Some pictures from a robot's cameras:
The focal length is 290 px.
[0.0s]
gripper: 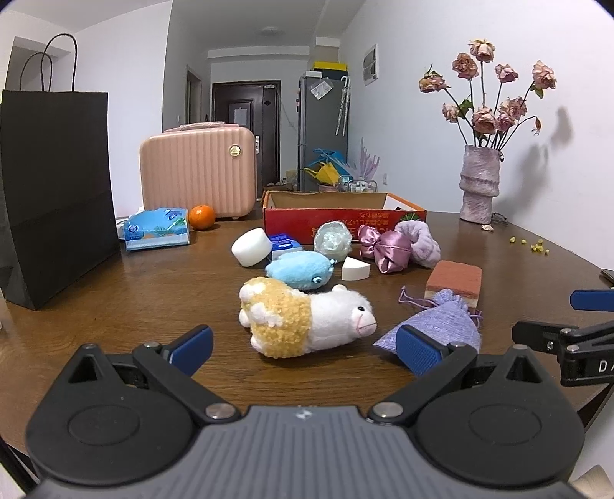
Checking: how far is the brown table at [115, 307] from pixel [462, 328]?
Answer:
40.1 centimetres.
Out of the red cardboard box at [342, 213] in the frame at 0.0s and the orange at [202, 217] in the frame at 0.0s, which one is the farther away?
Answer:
The orange.
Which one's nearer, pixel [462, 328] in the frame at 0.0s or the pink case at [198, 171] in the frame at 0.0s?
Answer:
Pixel [462, 328] in the frame at 0.0s.
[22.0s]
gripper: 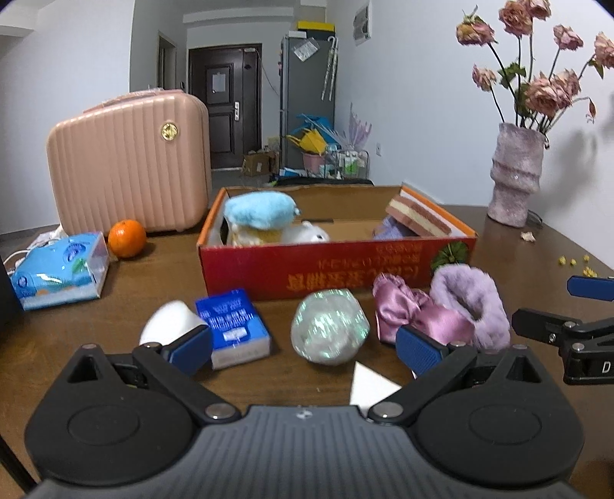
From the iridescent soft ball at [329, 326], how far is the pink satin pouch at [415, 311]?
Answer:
7.9 centimetres.
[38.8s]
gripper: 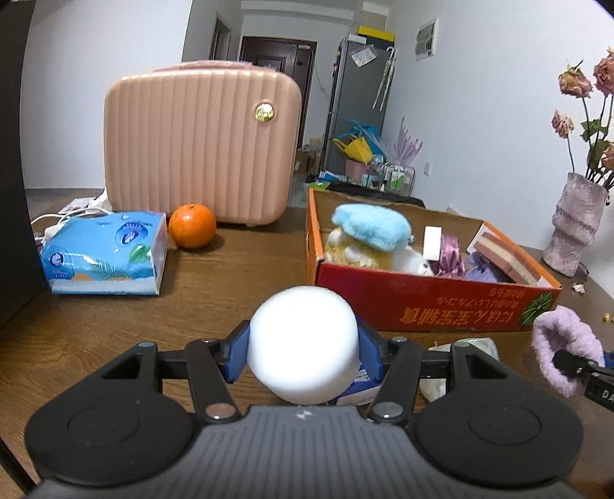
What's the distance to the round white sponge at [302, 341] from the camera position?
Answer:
12.2 centimetres.
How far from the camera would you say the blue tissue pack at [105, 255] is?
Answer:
23.0 centimetres.
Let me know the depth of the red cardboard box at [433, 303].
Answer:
25.2 centimetres.
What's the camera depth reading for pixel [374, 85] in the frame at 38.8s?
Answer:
249.4 centimetres.
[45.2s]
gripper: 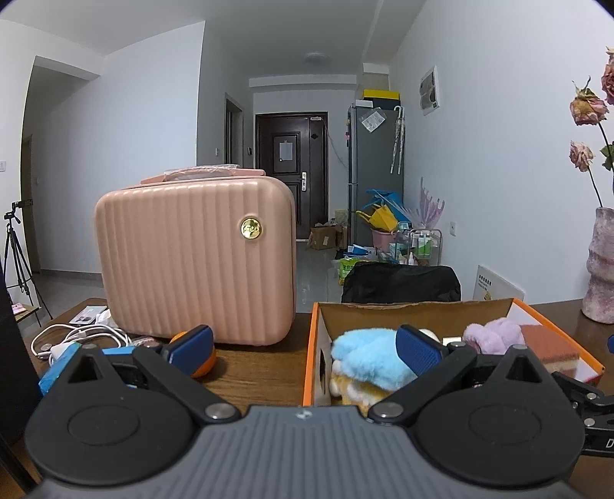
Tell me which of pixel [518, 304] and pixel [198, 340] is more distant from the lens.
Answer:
Pixel [518, 304].
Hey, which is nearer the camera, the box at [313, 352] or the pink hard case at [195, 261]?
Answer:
The box.
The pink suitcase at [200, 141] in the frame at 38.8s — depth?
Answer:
35.5 centimetres.
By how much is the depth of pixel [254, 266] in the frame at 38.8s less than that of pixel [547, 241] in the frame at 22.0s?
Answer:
14.8 centimetres.
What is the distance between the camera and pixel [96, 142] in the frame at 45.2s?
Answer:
232.5 centimetres.
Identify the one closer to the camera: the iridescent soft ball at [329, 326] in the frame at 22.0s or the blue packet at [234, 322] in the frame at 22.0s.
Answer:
The iridescent soft ball.
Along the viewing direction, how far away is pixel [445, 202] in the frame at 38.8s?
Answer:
149.8 centimetres.
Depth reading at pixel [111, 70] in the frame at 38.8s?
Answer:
182.0 centimetres.
